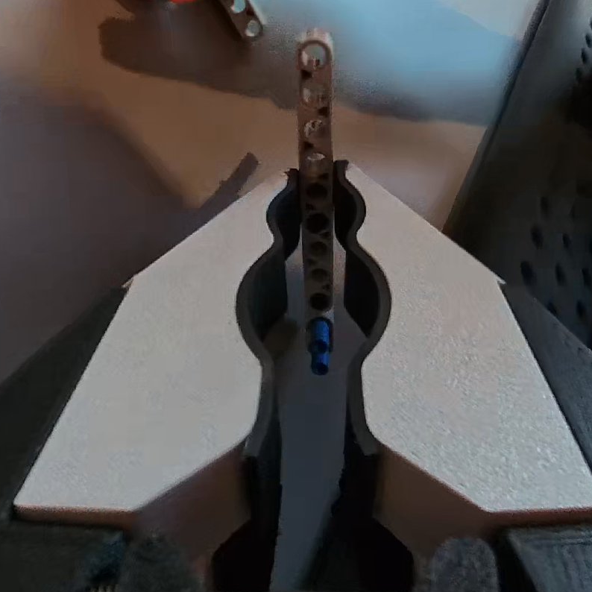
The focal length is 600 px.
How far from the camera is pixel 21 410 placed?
7.9 centimetres

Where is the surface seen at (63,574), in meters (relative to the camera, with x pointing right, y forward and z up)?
(-0.022, 0.064, -0.026)

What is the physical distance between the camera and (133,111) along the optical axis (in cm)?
15.3

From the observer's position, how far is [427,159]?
0.792ft

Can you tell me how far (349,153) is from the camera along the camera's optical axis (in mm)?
209

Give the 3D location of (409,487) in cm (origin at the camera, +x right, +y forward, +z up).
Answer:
(1.3, 7.1, -2.1)

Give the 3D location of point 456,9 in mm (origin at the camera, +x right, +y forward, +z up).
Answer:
(81, 280, 145)

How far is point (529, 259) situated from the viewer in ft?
0.787

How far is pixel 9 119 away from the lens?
0.133m

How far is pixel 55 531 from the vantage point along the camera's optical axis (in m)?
0.068

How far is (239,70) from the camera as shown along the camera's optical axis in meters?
0.180

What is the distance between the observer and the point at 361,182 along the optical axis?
121mm
